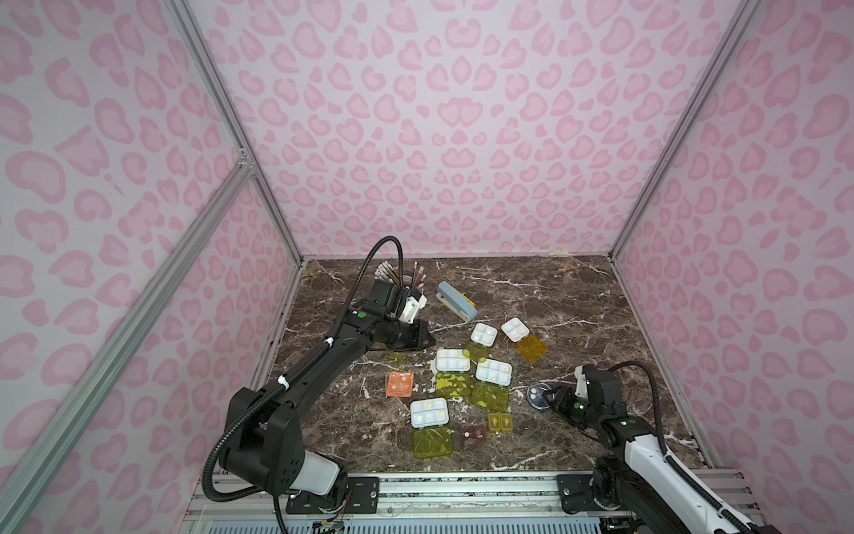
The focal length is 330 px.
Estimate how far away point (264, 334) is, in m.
1.07
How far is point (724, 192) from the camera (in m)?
0.81
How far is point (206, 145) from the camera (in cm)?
80.5
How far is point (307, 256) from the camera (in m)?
1.27
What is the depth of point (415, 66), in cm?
81.2
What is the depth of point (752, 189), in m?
0.74
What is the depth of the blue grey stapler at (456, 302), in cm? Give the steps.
Real span: about 15.8 cm
Opposite edges: (438, 285), (474, 318)
Span in the image = sqrt((474 - 438)^2 + (318 - 285)^2) = 49 px
Depth = focal length * real span / span in the image = 330 * 15.8 / 49 = 106.4 cm
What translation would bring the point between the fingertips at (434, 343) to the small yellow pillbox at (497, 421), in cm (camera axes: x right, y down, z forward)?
15.8, 19.9, 1.6
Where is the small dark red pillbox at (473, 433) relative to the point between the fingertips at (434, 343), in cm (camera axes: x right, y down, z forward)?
9.9, 23.1, 1.8
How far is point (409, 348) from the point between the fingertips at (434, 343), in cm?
10.6
